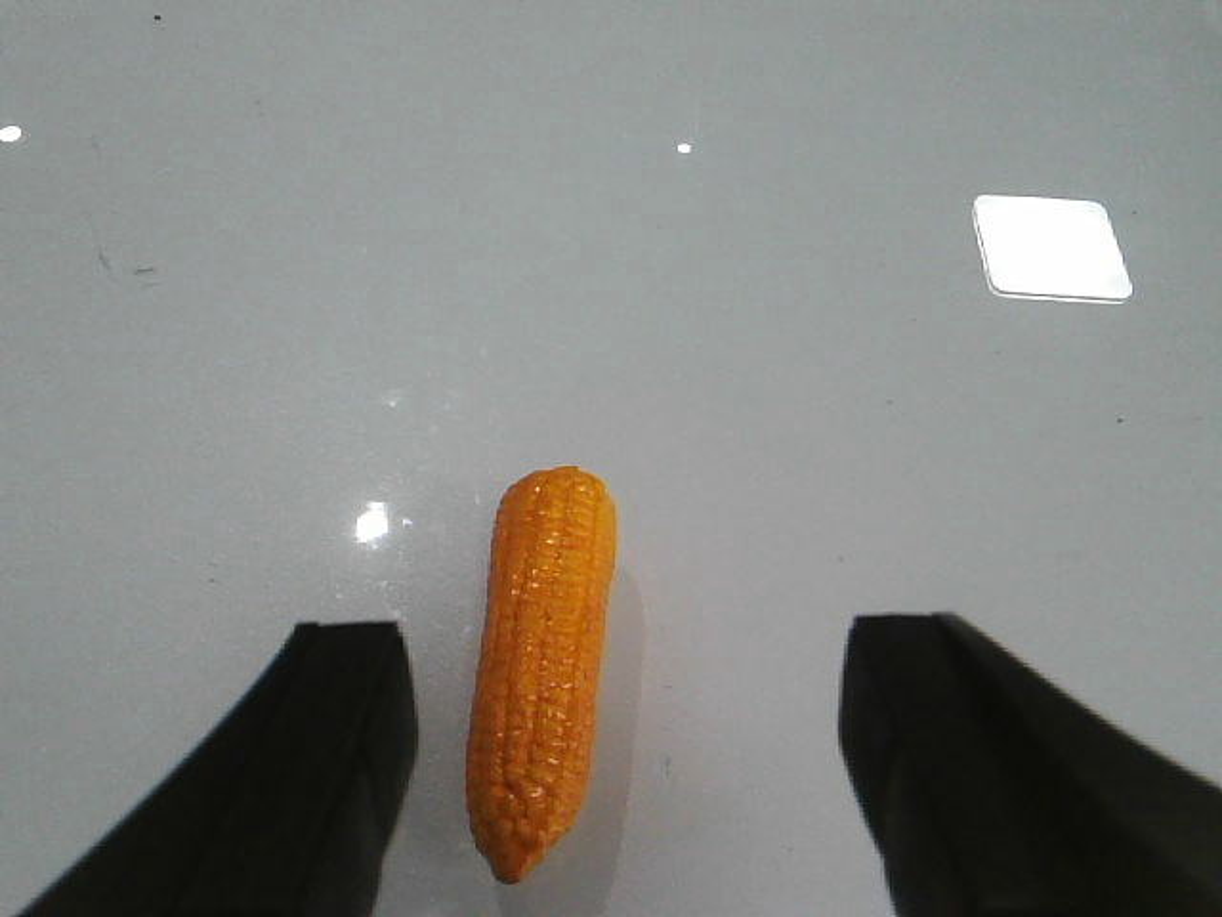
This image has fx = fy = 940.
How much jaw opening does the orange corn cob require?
3.9 cm
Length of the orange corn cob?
I'd guess 13.3 cm.
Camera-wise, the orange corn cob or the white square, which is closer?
I'd say the orange corn cob.
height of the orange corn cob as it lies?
It's 4.4 cm tall.
